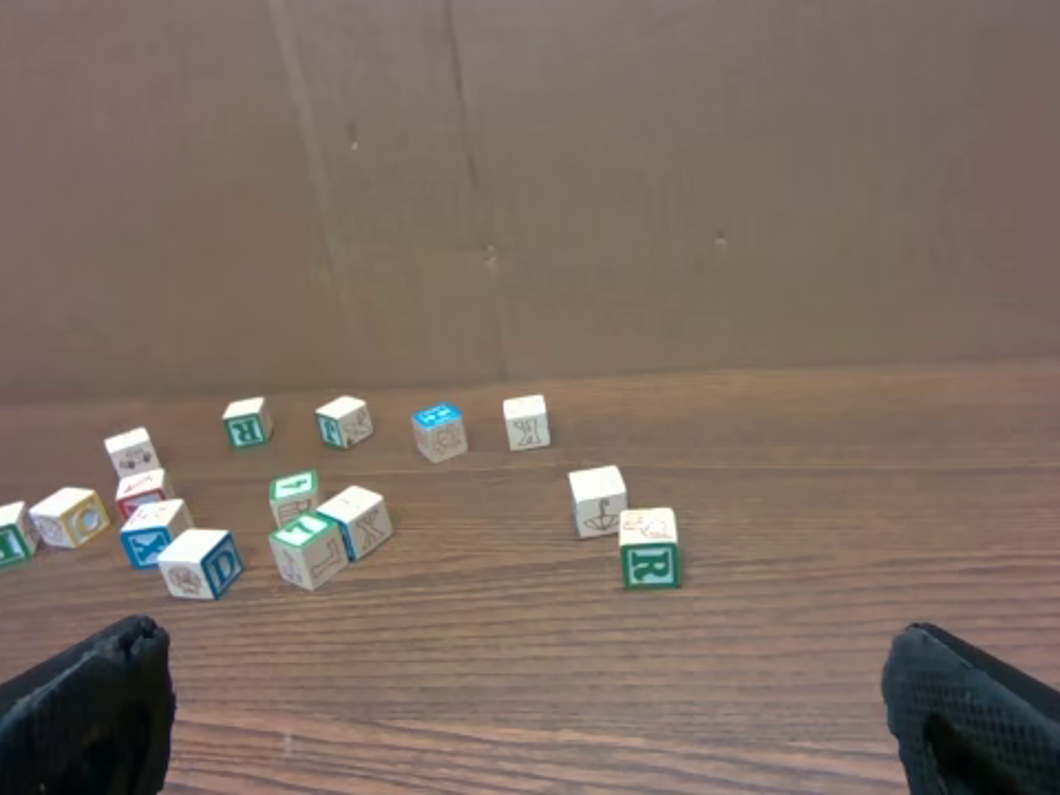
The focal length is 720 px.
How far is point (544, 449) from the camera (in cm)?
53.2
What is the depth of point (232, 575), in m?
0.43
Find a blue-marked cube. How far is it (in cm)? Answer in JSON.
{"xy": [162, 520], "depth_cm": 45.3}
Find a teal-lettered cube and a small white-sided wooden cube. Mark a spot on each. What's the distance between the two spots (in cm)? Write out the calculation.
Teal-lettered cube: pixel (648, 526), depth ~ 37.8 cm
Small white-sided wooden cube: pixel (599, 486), depth ~ 41.9 cm
Offset across the image ~ 2.7 cm
Depth offset = 41.9 - 37.8 = 4.1 cm
Straight-line distance = sqrt(offset across the image**2 + depth offset**2) = sqrt(2.7**2 + 4.1**2) = 4.9 cm
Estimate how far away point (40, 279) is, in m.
0.74
